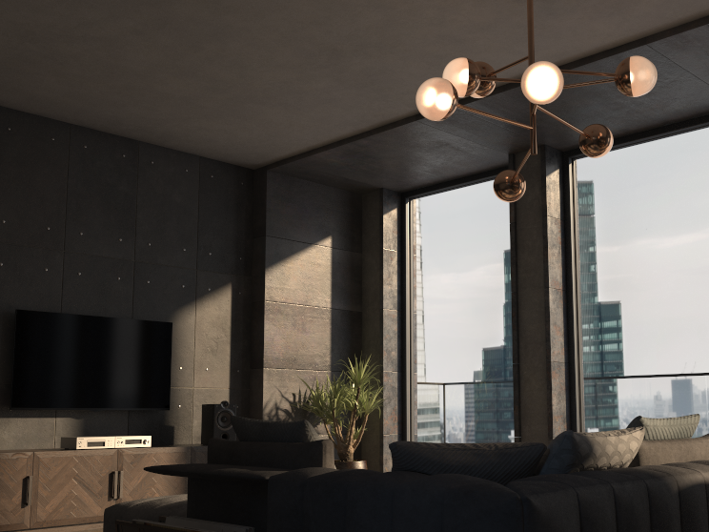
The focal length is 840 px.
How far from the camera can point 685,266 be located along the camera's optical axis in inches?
245

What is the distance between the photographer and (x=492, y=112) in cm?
625

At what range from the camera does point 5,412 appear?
6.14 m

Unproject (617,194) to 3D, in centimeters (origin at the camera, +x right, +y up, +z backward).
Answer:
(213, 58, -673)

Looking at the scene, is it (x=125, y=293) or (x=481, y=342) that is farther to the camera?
(x=481, y=342)

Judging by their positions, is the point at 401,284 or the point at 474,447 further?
the point at 401,284

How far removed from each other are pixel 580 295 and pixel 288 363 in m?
2.68

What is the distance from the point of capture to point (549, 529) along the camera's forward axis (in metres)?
2.20

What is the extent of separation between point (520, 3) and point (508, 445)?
2.88 metres

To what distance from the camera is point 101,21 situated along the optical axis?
5.05 m

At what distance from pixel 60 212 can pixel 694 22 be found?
15.4 feet

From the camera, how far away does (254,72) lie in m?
5.74

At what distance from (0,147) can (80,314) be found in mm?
1349

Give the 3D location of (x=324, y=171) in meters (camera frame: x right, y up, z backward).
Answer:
(-0.27, 0.87, -7.80)

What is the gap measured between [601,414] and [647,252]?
1335 mm

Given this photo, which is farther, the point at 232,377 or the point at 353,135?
the point at 232,377

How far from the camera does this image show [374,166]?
764 cm

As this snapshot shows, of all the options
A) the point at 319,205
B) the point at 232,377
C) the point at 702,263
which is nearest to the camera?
the point at 702,263

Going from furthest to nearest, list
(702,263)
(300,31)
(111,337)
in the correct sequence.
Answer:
(111,337) > (702,263) > (300,31)

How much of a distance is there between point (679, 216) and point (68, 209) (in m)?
4.70

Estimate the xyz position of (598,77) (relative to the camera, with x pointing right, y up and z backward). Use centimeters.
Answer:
(163, 125, -558)

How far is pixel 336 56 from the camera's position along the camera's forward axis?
215 inches

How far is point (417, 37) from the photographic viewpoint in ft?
17.0
